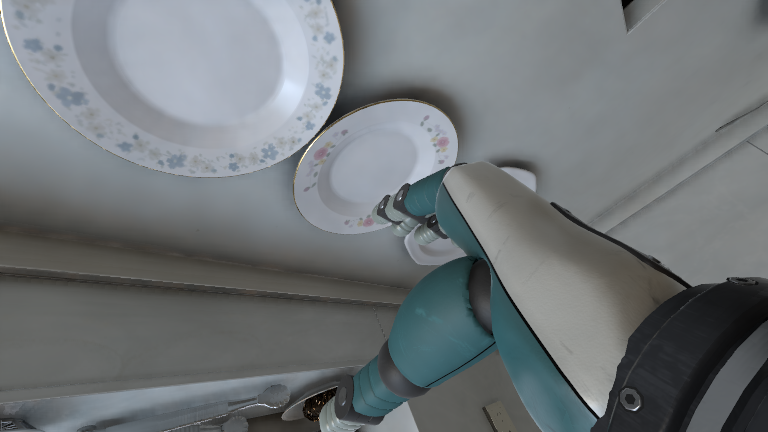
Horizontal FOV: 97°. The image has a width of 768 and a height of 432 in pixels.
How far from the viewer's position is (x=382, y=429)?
60.7cm

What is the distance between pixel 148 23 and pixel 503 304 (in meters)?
0.313

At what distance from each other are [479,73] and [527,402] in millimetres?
409

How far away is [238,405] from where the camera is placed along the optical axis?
0.434m

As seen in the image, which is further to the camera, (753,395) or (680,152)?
(680,152)

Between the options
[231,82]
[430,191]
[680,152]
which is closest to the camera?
[430,191]

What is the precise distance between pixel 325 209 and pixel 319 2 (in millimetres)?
254

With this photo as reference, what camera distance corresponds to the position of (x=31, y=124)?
0.922 feet

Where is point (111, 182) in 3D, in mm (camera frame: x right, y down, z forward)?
(-274, -34, 344)

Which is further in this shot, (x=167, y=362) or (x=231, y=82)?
(x=167, y=362)

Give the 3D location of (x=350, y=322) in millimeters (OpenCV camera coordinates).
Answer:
(-61, 195, 625)

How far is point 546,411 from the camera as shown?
0.072 metres

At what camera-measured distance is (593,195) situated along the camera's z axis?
0.827m

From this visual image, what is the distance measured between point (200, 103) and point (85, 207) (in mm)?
175

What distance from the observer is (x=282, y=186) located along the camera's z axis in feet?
1.421

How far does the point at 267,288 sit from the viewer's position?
0.523 meters

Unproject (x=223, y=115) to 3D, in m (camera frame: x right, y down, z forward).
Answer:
(-0.154, -0.096, 0.328)

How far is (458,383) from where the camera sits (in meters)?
0.740

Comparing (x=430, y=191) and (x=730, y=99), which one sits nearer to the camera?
(x=430, y=191)

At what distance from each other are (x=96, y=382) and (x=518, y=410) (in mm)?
864

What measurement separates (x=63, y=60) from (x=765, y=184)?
1.204 meters

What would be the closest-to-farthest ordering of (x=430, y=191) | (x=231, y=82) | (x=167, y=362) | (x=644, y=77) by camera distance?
(x=430, y=191)
(x=231, y=82)
(x=167, y=362)
(x=644, y=77)

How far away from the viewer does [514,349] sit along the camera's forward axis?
7.8cm
